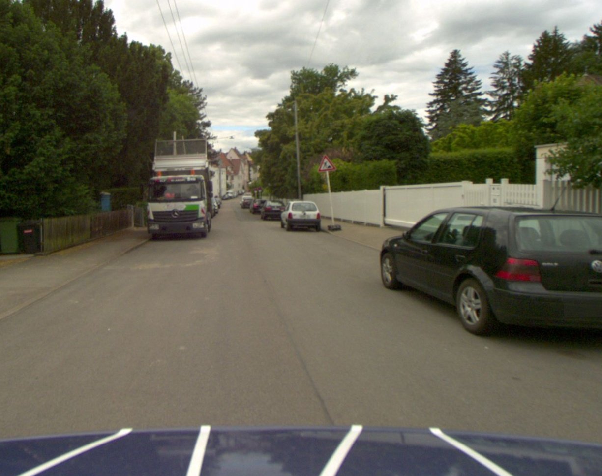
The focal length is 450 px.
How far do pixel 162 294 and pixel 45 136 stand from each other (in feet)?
20.8

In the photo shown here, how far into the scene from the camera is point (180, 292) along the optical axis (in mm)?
7916

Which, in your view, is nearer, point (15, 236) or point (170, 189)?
point (15, 236)

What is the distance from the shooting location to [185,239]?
17.8 meters

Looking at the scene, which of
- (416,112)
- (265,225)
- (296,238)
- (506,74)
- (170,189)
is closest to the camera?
(296,238)

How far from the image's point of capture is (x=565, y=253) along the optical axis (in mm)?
5510

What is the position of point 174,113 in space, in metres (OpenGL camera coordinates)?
(-7.79, 7.51, -25.72)

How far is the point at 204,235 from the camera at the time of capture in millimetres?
17751

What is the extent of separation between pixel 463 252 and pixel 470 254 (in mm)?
85

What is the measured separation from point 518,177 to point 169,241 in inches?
1269

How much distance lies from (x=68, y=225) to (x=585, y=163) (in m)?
12.9

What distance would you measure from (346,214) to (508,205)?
14.1m

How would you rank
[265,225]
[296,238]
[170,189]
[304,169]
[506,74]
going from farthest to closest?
[506,74], [304,169], [265,225], [170,189], [296,238]

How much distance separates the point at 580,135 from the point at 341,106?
32.5m

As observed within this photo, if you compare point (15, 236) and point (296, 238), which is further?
point (296, 238)

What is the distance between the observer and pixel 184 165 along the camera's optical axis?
747 inches

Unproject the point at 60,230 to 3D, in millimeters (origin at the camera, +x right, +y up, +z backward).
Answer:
(-7275, 198, -12348)

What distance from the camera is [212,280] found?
28.5 feet

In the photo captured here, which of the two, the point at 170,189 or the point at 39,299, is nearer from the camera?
the point at 39,299

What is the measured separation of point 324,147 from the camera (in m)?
38.7

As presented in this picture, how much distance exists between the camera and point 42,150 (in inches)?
396

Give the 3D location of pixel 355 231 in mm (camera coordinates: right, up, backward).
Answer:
(2025, 315, -19850)

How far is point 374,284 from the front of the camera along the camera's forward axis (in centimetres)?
883
